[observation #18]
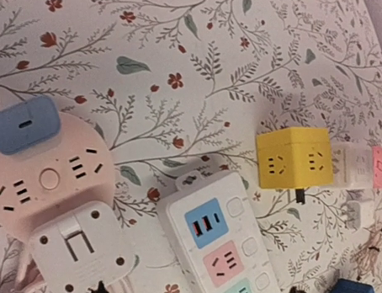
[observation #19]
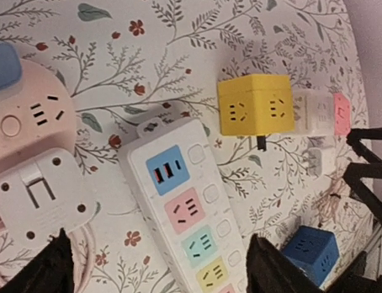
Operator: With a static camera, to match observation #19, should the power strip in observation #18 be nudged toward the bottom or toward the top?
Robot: toward the top
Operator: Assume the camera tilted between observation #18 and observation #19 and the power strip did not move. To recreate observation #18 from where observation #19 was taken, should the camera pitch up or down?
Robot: up
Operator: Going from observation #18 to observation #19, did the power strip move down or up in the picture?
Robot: up
